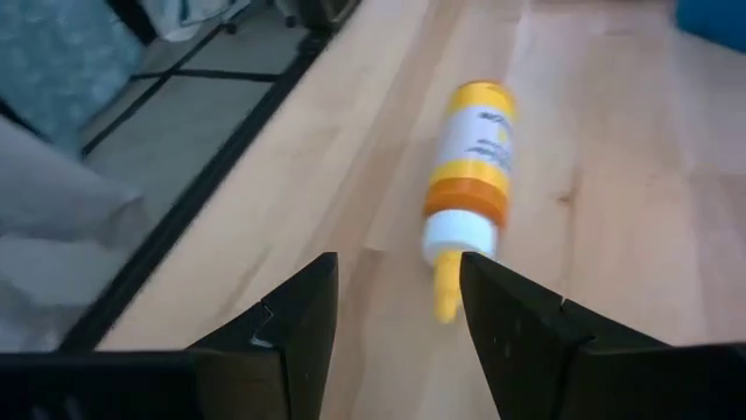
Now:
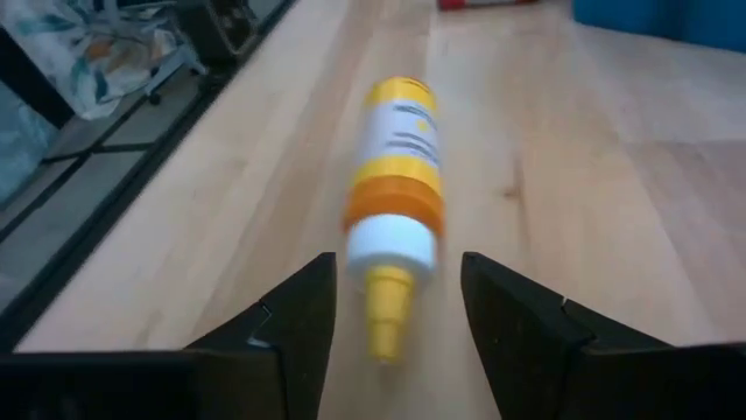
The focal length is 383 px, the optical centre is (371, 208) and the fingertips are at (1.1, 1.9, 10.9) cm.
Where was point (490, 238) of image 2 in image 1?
[539, 237]
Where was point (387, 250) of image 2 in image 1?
[455, 239]
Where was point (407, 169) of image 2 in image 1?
[480, 173]
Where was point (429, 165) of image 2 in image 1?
[501, 170]
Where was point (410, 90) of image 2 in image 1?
[492, 97]
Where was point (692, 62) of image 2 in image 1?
out of view
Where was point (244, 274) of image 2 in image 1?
[333, 233]
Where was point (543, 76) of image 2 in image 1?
[625, 85]
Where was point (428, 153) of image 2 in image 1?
[501, 160]
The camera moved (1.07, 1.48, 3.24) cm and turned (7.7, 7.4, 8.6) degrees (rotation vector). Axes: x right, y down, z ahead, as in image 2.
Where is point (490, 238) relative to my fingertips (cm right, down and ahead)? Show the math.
Same point in image 1: (539, 237)
Lens distortion: small
Corrected for the turn = (539, 237) rotated by (-7.7, -7.4, -8.6) degrees = (491, 266)
Shift in y = 266 − 238 = 28 px
Pixels from centre = 266 − 208 = 58 px
Depth = (focal length × move down − pixels from centre × move ahead) / shift = (383 × 1.48 − 58 × 3.24) / 28 = (566.84 − 187.92) / 28 = 378.92 / 28 = 13.5 cm
Right of the camera = (x − centre x) × depth / focal length = (490 − 371) × 13.5 / 383 = 4.2 cm
Down from the camera = (y − centre y) × depth / focal length = (238 − 208) × 13.5 / 383 = 1.1 cm
Offset = (right, down, depth) − fingertips = (4.2, 1.1, 13.5) − (1.1, 1.9, 10.9) = (3.1, -0.8, 2.6) cm
Would the fingertips close on that exact spot? no
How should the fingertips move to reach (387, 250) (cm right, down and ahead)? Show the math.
Same point in image 1: (455, 239)
Lens distortion: small
Corrected for the turn = (455, 239) rotated by (-7.7, -7.4, -8.6) degrees = (413, 281)
Shift in y = 281 − 250 = 31 px
Pixels from centre = 281 − 208 = 73 px
Depth = (focal length × move down − pixels from centre × move ahead) / shift = (383 × 1.48 − 73 × 3.24) / 31 = (566.84 − 236.52) / 31 = 330.32 / 31 = 10.7 cm
Right of the camera = (x − centre x) × depth / focal length = (387 − 371) × 10.7 / 383 = 0.4 cm
Down from the camera = (y − centre y) × depth / focal length = (250 − 208) × 10.7 / 383 = 1.2 cm
Offset = (right, down, depth) − fingertips = (0.4, 1.2, 10.7) − (1.1, 1.9, 10.9) = (-0.7, -0.7, -0.2) cm
Would the fingertips close on that exact spot? yes
